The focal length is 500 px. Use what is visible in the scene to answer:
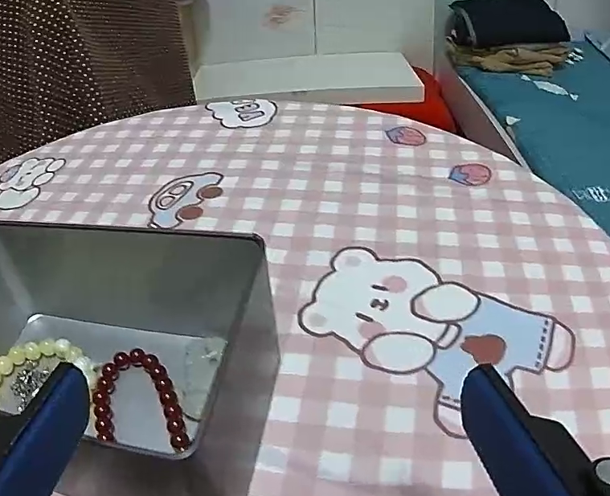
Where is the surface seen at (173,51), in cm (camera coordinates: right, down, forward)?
(-29.8, -45.0, 104.9)

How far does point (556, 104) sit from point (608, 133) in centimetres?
15.9

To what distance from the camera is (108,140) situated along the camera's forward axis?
1.347 ft

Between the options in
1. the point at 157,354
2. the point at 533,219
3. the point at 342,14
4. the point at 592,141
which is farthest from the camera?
the point at 342,14

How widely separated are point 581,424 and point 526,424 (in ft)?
0.426

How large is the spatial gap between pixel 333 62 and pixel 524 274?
127.5 cm

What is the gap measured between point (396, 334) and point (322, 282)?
0.051 metres

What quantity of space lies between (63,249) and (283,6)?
4.490 ft

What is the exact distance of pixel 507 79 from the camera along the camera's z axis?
3.797 feet

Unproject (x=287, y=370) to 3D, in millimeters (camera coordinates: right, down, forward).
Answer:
(-8, 55, 220)

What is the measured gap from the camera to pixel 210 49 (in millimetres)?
1446

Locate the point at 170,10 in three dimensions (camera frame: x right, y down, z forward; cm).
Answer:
(-30.2, -54.6, 101.7)

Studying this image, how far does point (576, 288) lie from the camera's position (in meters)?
0.243

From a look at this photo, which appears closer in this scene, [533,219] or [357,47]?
[533,219]

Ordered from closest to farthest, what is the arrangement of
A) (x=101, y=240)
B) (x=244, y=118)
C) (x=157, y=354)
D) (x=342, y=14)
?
(x=101, y=240)
(x=157, y=354)
(x=244, y=118)
(x=342, y=14)

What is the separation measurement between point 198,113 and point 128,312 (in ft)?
0.842

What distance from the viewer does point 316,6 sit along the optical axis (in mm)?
1368

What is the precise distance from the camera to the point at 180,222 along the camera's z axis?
1.013 feet

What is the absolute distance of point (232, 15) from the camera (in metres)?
1.379

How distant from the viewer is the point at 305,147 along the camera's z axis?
1.226ft

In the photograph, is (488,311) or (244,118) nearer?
(488,311)

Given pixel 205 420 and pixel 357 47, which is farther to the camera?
pixel 357 47

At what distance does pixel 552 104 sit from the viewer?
1052 mm
